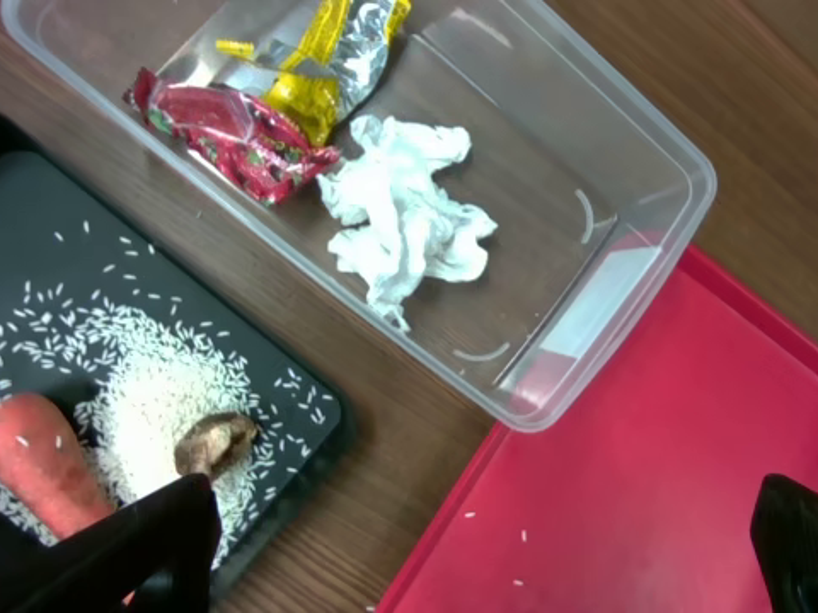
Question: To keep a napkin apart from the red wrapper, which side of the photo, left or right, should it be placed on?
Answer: right

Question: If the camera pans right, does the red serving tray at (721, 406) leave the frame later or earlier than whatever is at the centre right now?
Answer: later

